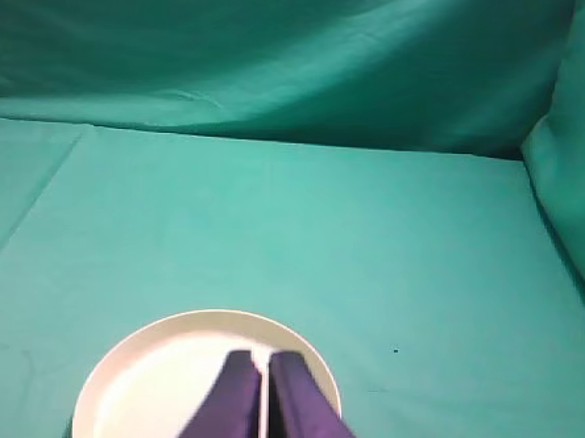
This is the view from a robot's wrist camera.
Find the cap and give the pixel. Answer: not in the image
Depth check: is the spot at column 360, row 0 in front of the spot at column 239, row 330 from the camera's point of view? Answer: no
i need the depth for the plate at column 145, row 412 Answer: 18.2 in
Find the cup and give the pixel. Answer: no cup visible
